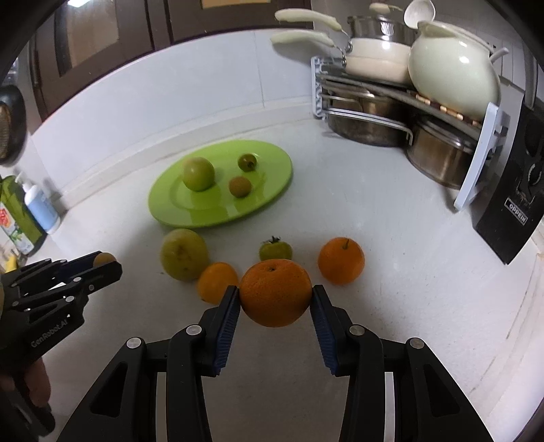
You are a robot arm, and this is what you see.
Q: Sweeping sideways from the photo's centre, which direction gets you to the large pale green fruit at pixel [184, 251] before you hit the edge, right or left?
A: left
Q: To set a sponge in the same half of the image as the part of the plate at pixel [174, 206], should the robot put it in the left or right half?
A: left
